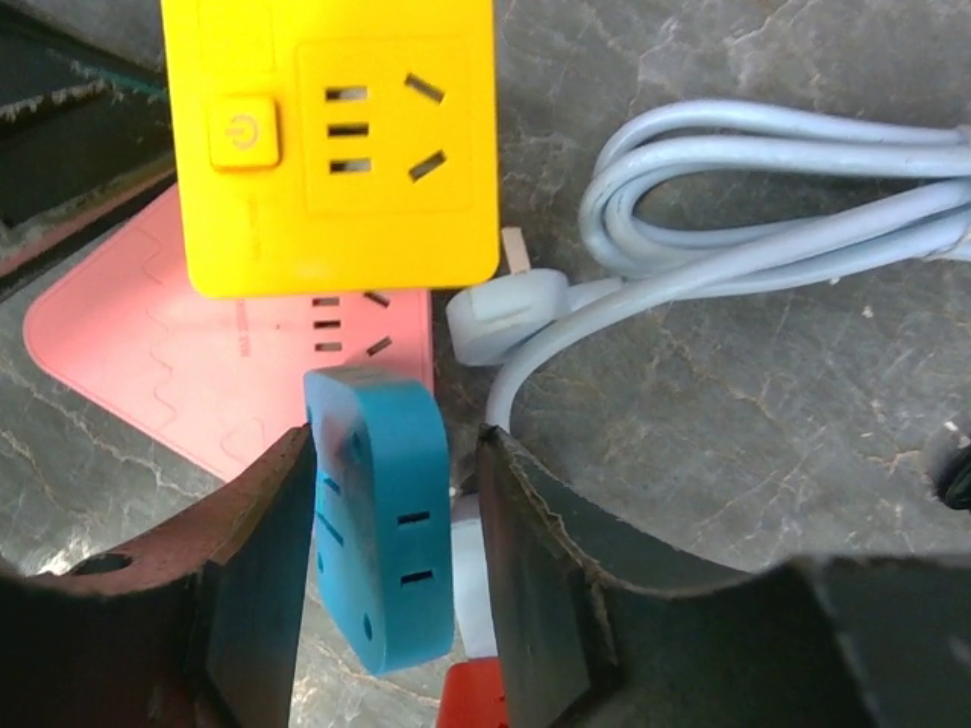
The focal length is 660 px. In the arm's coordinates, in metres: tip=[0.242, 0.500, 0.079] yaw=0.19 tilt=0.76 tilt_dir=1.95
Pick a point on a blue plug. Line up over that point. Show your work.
Blue plug: pixel (381, 527)
Where the gripper would land: (396, 439)
Error right in the image: about -0.001 m
Error up in the image: about -0.014 m
Image right, in the arm's axes = (cos(yaw), sin(yaw)) = (cos(0.19), sin(0.19)) = (0.982, 0.189)
Image up, in the arm's axes = (-sin(yaw), cos(yaw)) = (-0.189, 0.982)
Move = error right * image right + error up * image up = -0.001 * (0.982, 0.189) + (-0.014) * (-0.189, 0.982) = (0.002, -0.014) m
New position = tip + move = (0.242, 0.500) + (0.002, -0.014) = (0.244, 0.486) m
Length of the move = sqrt(0.002^2 + (-0.014)^2) = 0.014 m
Lined up before the move (within 0.02 m)? 0.014 < 0.02, so yes
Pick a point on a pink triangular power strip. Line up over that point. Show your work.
Pink triangular power strip: pixel (190, 363)
Where the gripper would land: (396, 439)
Error right in the image: about -0.065 m
Error up in the image: about 0.012 m
Image right, in the arm's axes = (cos(yaw), sin(yaw)) = (cos(0.19), sin(0.19)) = (0.982, 0.189)
Image up, in the arm's axes = (-sin(yaw), cos(yaw)) = (-0.189, 0.982)
Move = error right * image right + error up * image up = -0.065 * (0.982, 0.189) + 0.012 * (-0.189, 0.982) = (-0.066, -0.001) m
New position = tip + move = (0.242, 0.500) + (-0.066, -0.001) = (0.176, 0.499) m
Length of the move = sqrt((-0.066)^2 + (-0.001)^2) = 0.066 m
Lined up before the move (within 0.02 m)? 0.066 >= 0.02, so no
